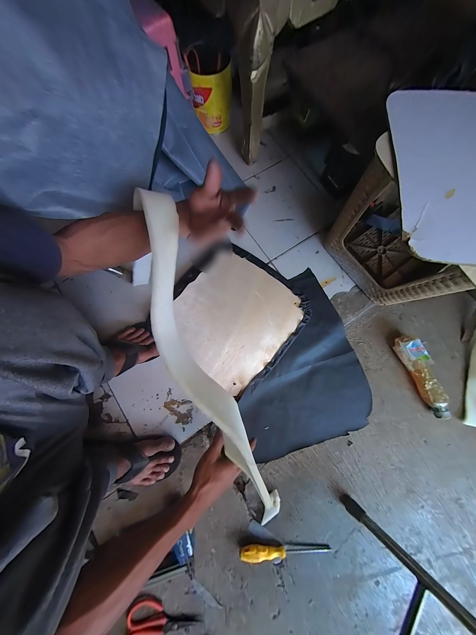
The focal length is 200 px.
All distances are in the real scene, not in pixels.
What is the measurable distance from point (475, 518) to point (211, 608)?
680mm

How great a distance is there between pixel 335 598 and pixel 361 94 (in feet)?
4.01

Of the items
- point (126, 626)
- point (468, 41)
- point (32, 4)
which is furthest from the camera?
point (126, 626)

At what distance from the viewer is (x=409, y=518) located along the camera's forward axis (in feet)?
1.65

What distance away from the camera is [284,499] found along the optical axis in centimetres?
51.2

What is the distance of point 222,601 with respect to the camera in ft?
1.53

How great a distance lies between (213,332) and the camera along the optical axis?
0.56 meters

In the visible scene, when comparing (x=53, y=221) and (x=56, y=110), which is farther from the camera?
(x=53, y=221)

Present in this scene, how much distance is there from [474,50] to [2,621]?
1050mm

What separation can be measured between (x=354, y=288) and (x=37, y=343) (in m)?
0.72

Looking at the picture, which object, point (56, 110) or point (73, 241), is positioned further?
point (73, 241)

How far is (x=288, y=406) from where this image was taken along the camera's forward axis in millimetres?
563

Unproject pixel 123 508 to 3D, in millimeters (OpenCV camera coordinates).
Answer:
(-292, 487, 512)

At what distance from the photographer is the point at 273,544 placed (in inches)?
19.07

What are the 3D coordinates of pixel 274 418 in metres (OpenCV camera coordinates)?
(0.102, 0.280, 0.556)

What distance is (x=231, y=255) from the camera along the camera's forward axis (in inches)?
23.69

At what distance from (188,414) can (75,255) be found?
0.44m

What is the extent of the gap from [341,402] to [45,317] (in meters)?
0.65

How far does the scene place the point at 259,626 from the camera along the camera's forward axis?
17.96 inches

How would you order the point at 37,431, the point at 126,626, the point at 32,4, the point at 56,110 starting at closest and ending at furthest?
1. the point at 32,4
2. the point at 56,110
3. the point at 37,431
4. the point at 126,626

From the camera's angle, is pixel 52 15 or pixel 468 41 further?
pixel 468 41

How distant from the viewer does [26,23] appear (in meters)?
0.20

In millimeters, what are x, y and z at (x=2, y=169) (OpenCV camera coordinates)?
(-282, -178, 240)
